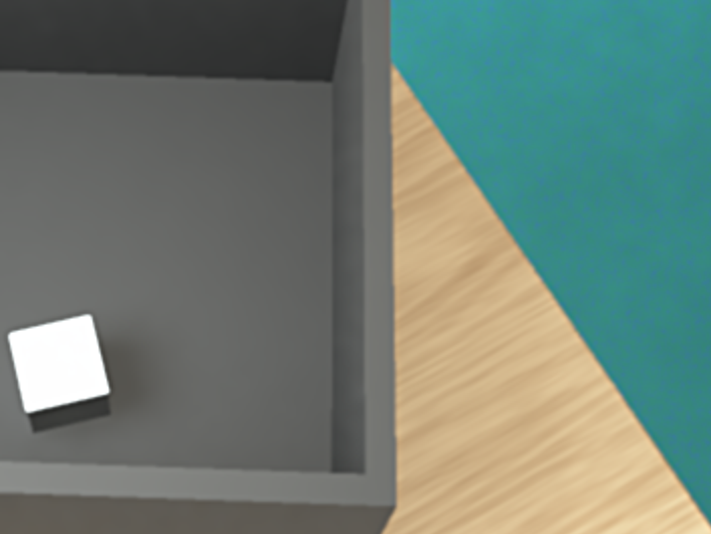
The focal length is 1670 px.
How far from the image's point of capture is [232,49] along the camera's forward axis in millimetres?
930

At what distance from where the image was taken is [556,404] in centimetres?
91.5

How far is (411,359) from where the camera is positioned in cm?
91.6

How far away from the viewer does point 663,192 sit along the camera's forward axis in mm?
1893

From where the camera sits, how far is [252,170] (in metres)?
0.944

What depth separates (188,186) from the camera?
3.071 ft

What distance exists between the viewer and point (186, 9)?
88.7 cm

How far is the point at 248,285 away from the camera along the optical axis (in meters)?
0.918

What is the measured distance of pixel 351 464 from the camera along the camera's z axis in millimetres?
779
